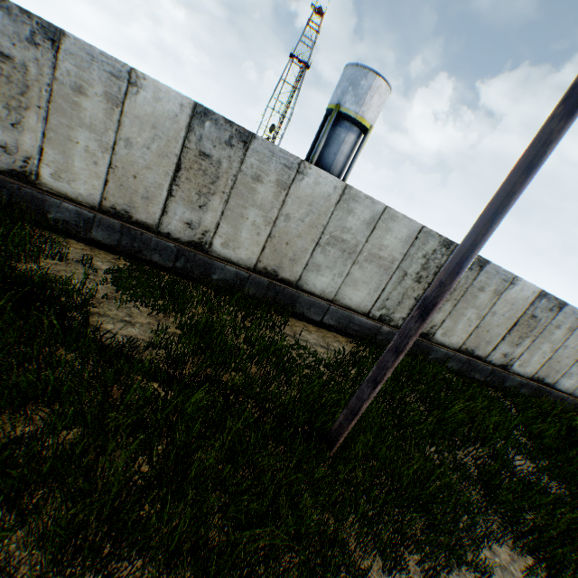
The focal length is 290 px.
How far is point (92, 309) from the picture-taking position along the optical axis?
488 centimetres

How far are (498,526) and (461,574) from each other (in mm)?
1109

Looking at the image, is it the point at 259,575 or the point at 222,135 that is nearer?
the point at 259,575

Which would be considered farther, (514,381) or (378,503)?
(514,381)

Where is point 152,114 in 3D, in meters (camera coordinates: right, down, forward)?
(-2.77, -3.54, 5.85)

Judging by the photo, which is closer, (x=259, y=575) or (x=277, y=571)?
(x=259, y=575)

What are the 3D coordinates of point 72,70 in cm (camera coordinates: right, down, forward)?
(-405, -408, 541)

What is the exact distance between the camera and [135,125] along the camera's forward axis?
5.89 m

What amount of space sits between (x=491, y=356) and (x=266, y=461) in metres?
9.70

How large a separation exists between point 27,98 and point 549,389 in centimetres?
1758

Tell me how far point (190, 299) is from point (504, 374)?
11040mm

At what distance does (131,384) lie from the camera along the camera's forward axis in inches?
146

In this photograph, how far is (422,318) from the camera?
340 centimetres

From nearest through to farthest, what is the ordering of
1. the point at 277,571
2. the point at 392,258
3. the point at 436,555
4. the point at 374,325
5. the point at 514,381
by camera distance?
the point at 277,571
the point at 436,555
the point at 392,258
the point at 374,325
the point at 514,381

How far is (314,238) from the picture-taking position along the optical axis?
24.2 ft

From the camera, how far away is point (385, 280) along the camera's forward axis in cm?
816

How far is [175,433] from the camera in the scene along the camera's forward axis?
3293 mm

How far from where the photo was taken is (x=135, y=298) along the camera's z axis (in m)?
5.51

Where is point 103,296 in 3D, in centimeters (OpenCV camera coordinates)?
(-332, 14, 518)

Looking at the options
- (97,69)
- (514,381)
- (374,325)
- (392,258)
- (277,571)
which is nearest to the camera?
(277,571)

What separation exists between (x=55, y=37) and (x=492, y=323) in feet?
42.2

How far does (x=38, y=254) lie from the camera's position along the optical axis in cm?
522

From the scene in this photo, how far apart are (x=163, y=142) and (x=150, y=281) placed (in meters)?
2.94
